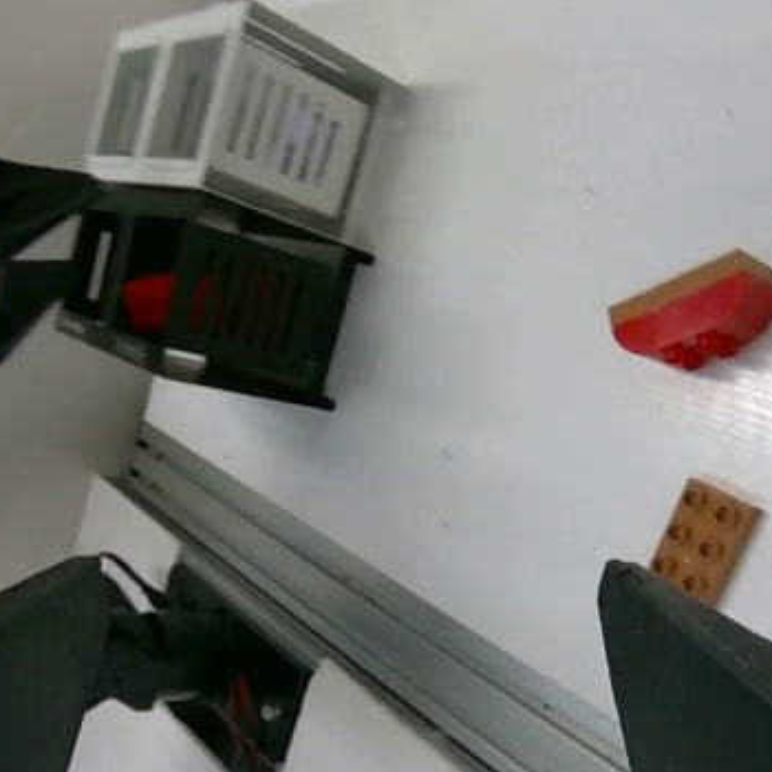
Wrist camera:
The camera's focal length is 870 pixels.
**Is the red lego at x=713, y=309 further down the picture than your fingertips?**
No.

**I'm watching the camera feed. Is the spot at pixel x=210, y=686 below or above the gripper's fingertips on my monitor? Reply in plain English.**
In the camera image, the spot at pixel x=210, y=686 is below the gripper's fingertips.

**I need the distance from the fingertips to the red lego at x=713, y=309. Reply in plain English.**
The gap between the jaw tips and the red lego at x=713, y=309 is about 10.1 inches.

